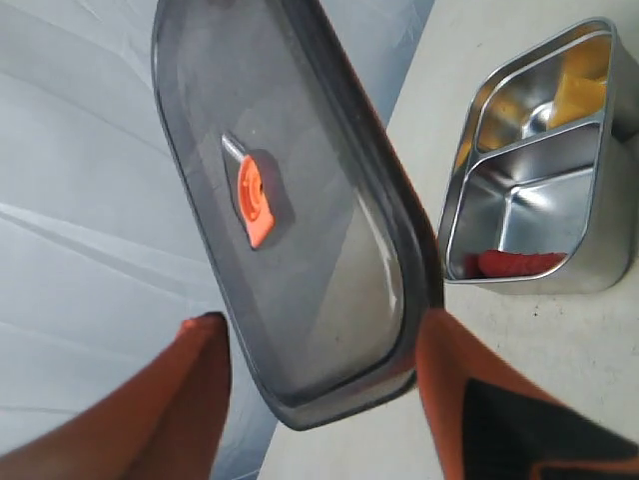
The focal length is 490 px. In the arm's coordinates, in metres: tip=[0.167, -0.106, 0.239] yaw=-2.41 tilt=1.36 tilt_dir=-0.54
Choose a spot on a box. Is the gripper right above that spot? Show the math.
Box: pixel (518, 215)
Where the gripper would land: right of the image
Offset right in the image ≈ -0.054 m
Offset up in the image ≈ 0.272 m
Image right, in the arm's axes = (cos(yaw), sin(yaw)) = (cos(-2.41), sin(-2.41)) = (-0.744, -0.668)
Image up, in the arm's axes = (-sin(yaw), cos(yaw)) = (0.668, -0.744)
Move = offset right · image right + offset up · image up = -0.054 · (-0.744, -0.668) + 0.272 · (0.668, -0.744) = (0.222, -0.166) m
New position = tip + move = (0.167, -0.106) + (0.222, -0.166) = (0.389, -0.272) m
Distance to move = √(0.222² + (-0.166)²) = 0.277 m
Lined up (within 0.02 m)? 0.277 ≥ 0.02, so no
